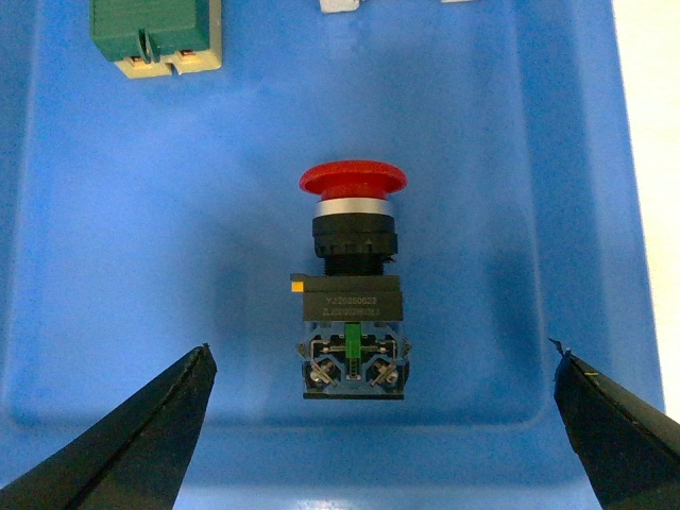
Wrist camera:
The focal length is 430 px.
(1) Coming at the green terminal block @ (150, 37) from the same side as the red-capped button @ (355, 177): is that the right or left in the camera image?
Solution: right
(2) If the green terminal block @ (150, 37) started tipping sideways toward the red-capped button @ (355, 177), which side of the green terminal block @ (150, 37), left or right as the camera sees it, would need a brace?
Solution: right
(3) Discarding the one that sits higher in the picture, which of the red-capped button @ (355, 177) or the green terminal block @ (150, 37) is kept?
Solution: the red-capped button
